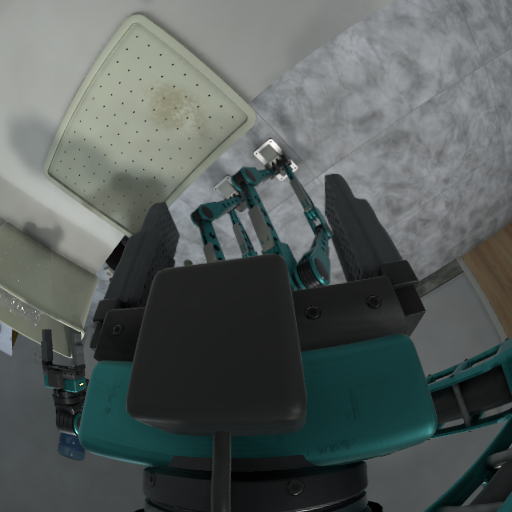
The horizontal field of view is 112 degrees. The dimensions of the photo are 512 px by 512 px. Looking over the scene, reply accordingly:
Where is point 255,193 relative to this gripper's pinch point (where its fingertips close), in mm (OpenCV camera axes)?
(4, -161, 629)

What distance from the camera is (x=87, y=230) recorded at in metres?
0.580

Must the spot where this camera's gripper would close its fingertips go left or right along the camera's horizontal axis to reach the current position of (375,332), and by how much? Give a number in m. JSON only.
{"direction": "right", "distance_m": 0.037}

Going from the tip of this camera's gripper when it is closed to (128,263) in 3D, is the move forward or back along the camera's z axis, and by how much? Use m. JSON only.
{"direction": "back", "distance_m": 0.043}

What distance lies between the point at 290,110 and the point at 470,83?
101.8cm

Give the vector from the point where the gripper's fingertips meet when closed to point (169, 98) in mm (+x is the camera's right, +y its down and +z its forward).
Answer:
(-145, -244, 227)

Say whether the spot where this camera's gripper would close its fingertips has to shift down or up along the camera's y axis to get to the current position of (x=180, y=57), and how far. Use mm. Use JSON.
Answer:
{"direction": "up", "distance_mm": 298}

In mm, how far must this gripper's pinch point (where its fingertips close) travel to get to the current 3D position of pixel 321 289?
94

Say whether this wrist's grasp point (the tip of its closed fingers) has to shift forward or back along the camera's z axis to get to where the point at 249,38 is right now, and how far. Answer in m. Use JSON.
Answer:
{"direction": "forward", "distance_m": 0.165}

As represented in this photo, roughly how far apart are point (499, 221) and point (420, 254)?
82.8cm

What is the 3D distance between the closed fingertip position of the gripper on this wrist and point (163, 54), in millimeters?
378

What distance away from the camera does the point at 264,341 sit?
0.042 m

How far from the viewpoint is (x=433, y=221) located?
1.466m

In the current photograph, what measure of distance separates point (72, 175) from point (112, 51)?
0.287m

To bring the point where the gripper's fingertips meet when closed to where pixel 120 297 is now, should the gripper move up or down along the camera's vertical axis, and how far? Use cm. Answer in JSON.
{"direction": "down", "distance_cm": 4.8}

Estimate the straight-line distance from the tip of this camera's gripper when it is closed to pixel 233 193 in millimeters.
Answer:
1148

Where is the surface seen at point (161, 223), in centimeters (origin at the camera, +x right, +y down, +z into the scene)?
(-5.3, -1.8, 13.9)

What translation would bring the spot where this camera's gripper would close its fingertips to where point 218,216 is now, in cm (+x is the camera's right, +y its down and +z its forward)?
(-13.6, -11.9, 82.0)

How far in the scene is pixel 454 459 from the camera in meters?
0.968

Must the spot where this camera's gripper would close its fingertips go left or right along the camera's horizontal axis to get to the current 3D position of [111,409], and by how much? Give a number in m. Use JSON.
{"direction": "left", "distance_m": 0.033}
